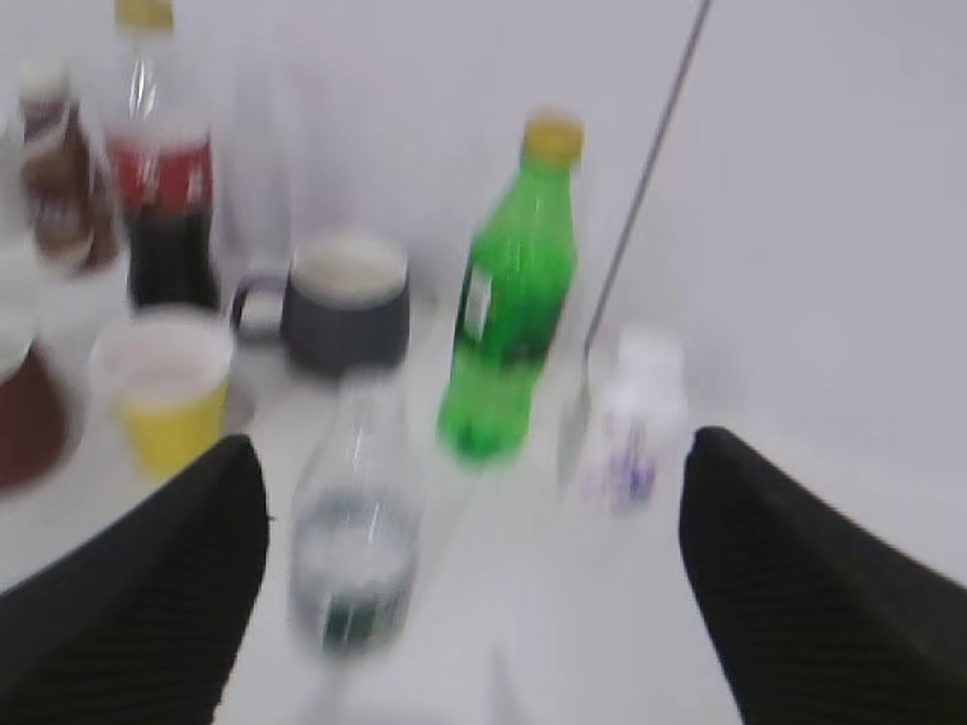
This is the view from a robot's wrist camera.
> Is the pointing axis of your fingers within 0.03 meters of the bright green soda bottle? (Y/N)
N
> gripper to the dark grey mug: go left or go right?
left
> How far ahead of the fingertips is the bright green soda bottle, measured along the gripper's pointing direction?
0.26 meters
